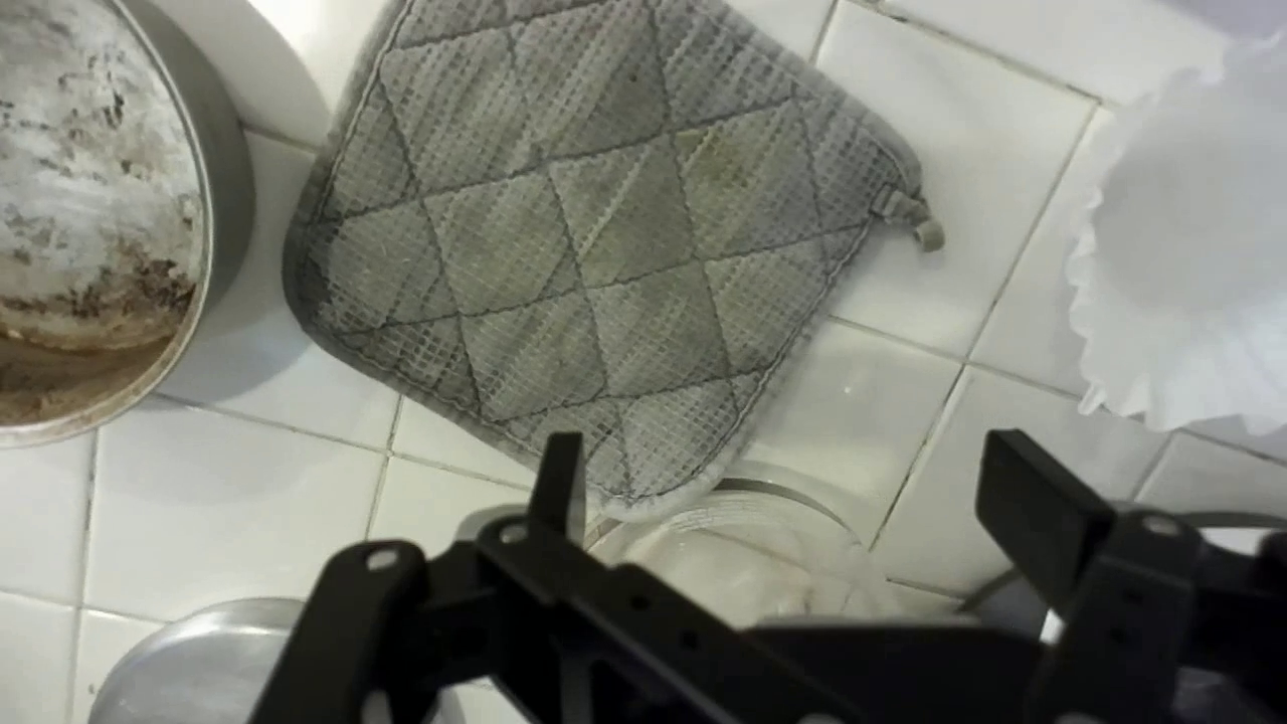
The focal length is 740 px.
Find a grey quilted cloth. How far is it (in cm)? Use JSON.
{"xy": [594, 231], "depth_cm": 28.4}
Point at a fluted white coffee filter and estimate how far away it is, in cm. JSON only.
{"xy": [1197, 231], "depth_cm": 29.6}
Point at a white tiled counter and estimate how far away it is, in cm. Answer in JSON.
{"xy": [252, 504], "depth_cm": 31.7}
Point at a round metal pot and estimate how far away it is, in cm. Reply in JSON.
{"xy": [97, 200], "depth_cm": 26.7}
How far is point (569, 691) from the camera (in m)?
0.098
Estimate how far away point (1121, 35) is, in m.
0.274
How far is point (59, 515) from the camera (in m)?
0.311
